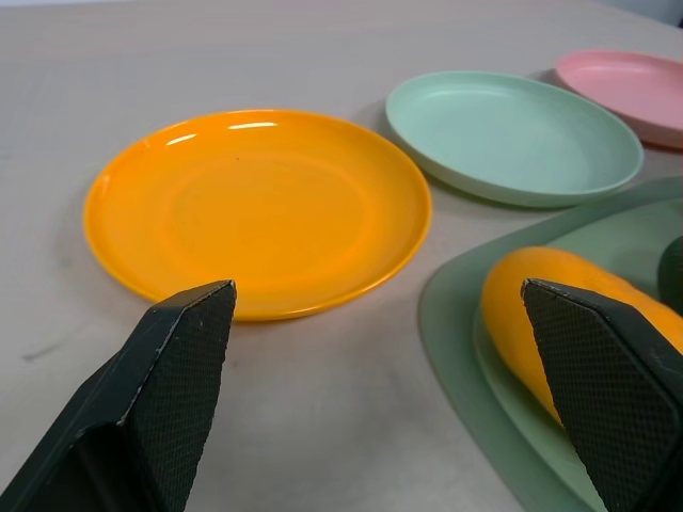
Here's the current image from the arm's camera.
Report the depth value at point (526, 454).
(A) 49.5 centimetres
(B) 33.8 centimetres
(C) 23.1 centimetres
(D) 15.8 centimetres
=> (D) 15.8 centimetres
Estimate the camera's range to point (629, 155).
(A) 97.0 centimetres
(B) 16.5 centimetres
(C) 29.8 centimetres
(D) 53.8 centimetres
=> (C) 29.8 centimetres
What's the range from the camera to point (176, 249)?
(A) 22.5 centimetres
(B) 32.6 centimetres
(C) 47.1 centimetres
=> (A) 22.5 centimetres
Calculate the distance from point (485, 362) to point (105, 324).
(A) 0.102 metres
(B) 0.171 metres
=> (B) 0.171 metres
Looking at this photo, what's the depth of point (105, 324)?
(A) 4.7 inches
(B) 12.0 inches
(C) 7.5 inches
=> (C) 7.5 inches
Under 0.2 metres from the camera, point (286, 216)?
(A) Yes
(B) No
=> (B) No
